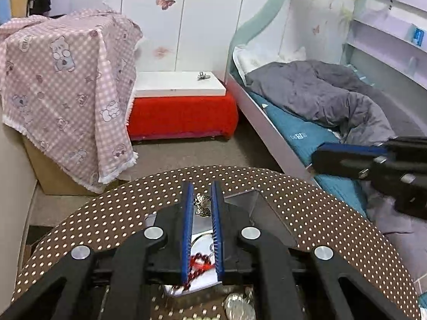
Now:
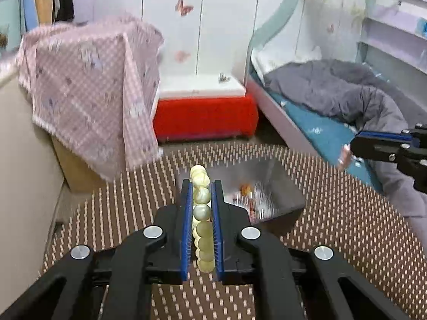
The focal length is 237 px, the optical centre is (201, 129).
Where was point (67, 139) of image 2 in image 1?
[38, 140]
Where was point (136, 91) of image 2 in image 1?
[109, 92]
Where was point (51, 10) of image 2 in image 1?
[26, 2]
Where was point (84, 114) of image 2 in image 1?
[55, 115]
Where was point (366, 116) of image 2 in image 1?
[352, 123]
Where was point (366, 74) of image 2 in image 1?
[351, 78]
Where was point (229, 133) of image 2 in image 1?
[207, 134]
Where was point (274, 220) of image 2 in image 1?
hidden
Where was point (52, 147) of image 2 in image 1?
[23, 147]
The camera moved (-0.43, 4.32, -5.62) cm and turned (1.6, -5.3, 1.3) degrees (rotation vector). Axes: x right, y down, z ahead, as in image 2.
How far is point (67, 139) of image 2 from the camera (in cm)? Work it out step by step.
Match in image 1: (38, 140)
Lens distortion: too large to triangulate
Depth ≈ 94.9 cm
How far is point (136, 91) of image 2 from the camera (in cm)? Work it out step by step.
Match in image 1: (109, 92)
Lens distortion: too large to triangulate
Depth ≈ 87.5 cm
